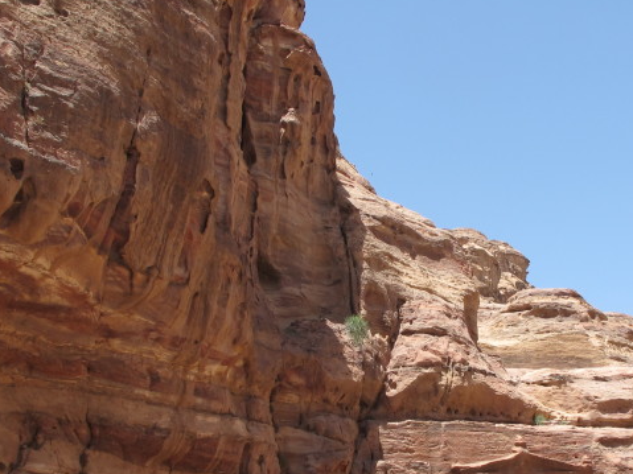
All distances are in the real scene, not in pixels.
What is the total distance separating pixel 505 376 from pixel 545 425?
2194 millimetres

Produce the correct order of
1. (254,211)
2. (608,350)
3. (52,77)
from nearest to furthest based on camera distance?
(52,77), (254,211), (608,350)

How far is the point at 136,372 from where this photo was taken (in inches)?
989

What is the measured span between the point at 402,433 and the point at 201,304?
28.9 ft

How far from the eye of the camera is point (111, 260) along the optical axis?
77.2 ft

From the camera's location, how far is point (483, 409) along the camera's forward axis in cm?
3334

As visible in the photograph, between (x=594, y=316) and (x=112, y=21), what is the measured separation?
29.6 m

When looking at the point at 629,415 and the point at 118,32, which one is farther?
the point at 629,415

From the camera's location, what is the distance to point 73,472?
930 inches

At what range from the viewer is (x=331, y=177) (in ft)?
119

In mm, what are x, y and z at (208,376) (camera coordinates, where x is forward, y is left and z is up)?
(26797, 2566, -3342)

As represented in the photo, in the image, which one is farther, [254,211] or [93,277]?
[254,211]

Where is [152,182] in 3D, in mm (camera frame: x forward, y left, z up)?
(24189, 3424, 1115)

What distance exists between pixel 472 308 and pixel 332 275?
6593 millimetres

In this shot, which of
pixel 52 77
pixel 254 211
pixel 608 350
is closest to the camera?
pixel 52 77

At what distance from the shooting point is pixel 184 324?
25.6m

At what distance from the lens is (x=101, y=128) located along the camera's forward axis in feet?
74.6

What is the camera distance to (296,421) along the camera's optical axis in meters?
30.4

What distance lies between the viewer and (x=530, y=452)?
32157mm

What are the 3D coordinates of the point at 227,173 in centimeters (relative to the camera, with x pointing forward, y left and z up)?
(2792, 214, 153)

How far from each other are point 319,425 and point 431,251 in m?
10.5

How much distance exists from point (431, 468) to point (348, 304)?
221 inches

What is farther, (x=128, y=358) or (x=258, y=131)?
(x=258, y=131)
